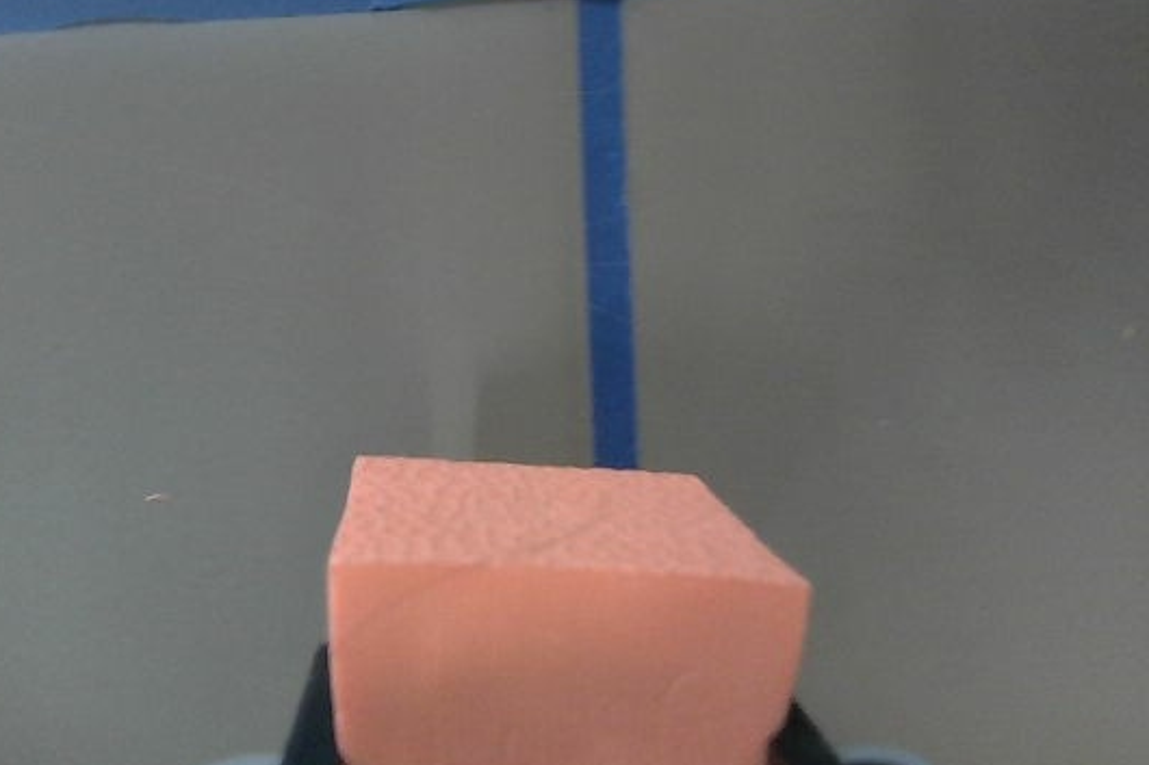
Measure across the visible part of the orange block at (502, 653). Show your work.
Physical size ~ 5.7 cm
Edge pixels: (332, 653), (801, 653)
Size in pixels = 801 - 332 = 469 px
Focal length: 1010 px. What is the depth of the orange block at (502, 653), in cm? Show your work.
Distance from the camera = focal length * physical size / size in pixels = 1010 * 5.7 / 469 = 12.3 cm
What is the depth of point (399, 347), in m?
0.227
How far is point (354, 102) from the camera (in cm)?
22.7
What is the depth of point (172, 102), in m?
0.229
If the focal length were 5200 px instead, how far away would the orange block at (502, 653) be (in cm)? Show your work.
Distance from the camera = focal length * physical size / size in pixels = 5200 * 5.7 / 469 = 63.2 cm
